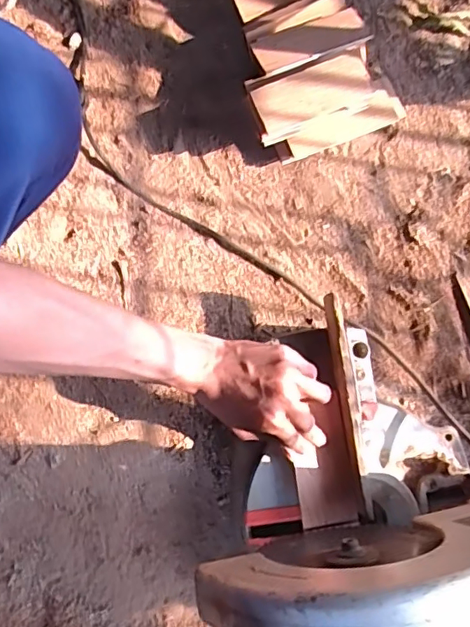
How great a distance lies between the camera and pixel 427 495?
1.709 ft

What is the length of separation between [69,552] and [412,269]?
479 mm

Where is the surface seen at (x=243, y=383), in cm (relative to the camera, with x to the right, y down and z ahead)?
(0.7, 6.1, 45.3)

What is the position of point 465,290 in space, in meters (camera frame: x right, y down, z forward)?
(0.258, -0.026, 0.594)

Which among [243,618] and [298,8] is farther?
[298,8]

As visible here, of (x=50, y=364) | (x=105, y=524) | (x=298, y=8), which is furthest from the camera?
(x=298, y=8)

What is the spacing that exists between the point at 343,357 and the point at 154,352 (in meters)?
0.197

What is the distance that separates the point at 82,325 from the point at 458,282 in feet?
1.433

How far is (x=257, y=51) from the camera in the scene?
585 mm

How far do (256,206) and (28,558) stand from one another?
453mm

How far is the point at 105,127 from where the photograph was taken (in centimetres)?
63.1

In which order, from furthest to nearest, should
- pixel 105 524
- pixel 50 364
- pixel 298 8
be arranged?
pixel 298 8 → pixel 105 524 → pixel 50 364

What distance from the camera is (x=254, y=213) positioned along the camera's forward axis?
617mm

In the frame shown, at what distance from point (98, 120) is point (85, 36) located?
0.117 meters

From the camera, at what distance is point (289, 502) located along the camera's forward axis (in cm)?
51.6

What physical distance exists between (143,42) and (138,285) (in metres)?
0.316

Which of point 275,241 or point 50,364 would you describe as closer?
point 50,364

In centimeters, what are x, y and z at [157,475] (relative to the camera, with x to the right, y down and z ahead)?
(-8.3, 17.1, 55.3)

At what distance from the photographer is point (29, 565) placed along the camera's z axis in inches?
20.82

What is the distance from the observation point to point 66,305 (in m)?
0.324

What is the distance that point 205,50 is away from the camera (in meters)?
0.648

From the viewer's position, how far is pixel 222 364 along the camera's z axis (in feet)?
1.524

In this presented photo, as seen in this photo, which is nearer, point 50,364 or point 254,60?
point 50,364
